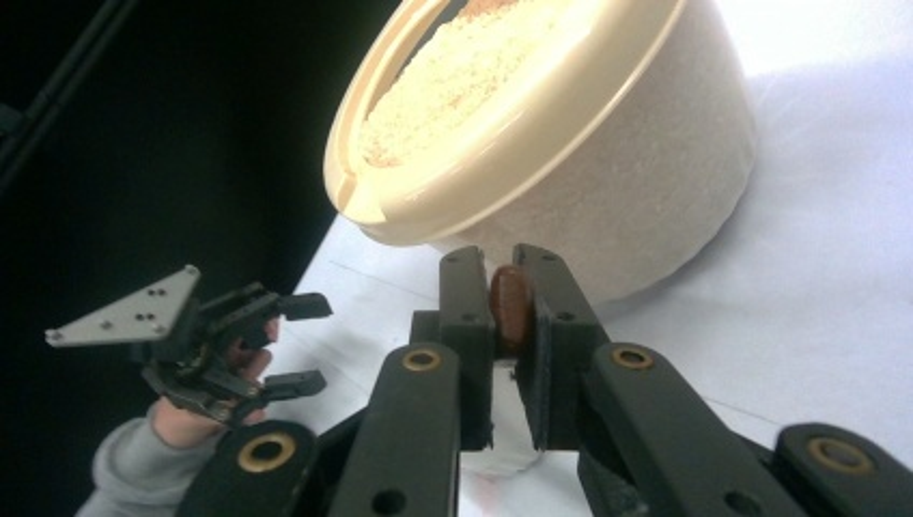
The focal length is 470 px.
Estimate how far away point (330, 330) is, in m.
0.480
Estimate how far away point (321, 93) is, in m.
1.186
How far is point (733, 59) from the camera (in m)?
0.197
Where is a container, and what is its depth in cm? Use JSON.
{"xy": [595, 166], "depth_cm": 16.8}
